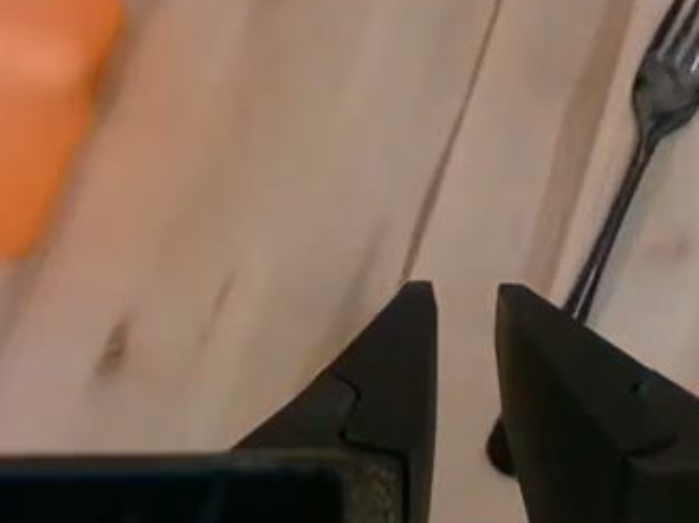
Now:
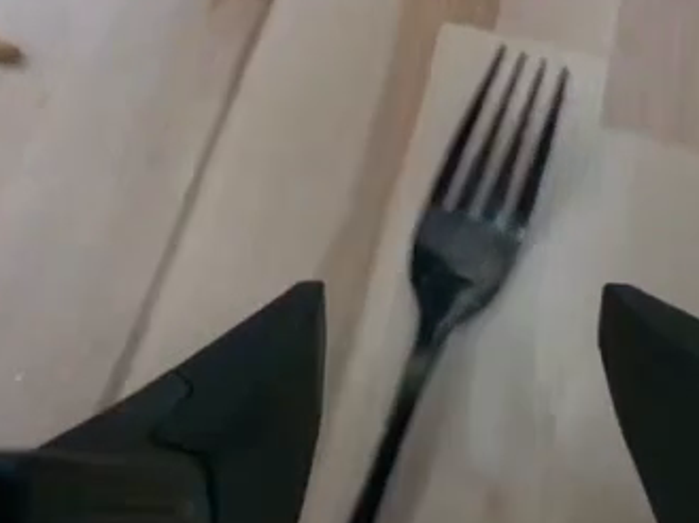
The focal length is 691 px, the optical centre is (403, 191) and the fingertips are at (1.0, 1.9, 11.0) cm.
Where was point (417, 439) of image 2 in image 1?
[638, 201]
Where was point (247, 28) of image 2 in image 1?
out of view
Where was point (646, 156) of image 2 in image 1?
out of view
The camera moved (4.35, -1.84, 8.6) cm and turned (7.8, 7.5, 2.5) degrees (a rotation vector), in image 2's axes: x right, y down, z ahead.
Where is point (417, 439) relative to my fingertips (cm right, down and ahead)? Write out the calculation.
In image 1: (638, 201)
Lens distortion: small
Without the rotation = (638, 201) rotated by (-7.8, -7.5, -2.5) degrees = (545, 286)
Parallax in y = 286 - 439 = -153 px
Pixels from centre = 286 - 191 = 95 px
Depth = (focal length * move down - pixels from centre * move ahead) / parallax = (691 * (-1.84) - 95 * 8.6) / (-153) = (-1271.44 - 817) / (-153) = -2088.44 / (-153) = 13.6 cm
Right of the camera = (x - centre x) * depth / focal length = (417 - 403) * 13.6 / 691 = 0.3 cm
Down from the camera = (y - centre y) * depth / focal length = (439 - 191) * 13.6 / 691 = 4.9 cm
From the fingertips = (right, down, depth) - fingertips = (0.3, 4.9, 13.6) - (1.0, 1.9, 11.0) = (-0.7, 3.0, 2.6) cm
Would the fingertips close on that exact spot? no
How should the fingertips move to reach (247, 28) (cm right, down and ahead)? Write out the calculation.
In image 1: out of view, so can't triangulate
Depth by eye: about 17.6 cm
Right of the camera = (x - centre x) * depth / focal length = (247 - 403) * 17.6 / 691 = -4.0 cm
Down from the camera = (y - centre y) * depth / focal length = (28 - 191) * 17.6 / 691 = -4.2 cm
From the fingertips = (right, down, depth) - fingertips = (-4.0, -4.2, 17.6) - (1.0, 1.9, 11.0) = (-5.0, -6.1, 6.6) cm
Would the fingertips close on that exact spot? no
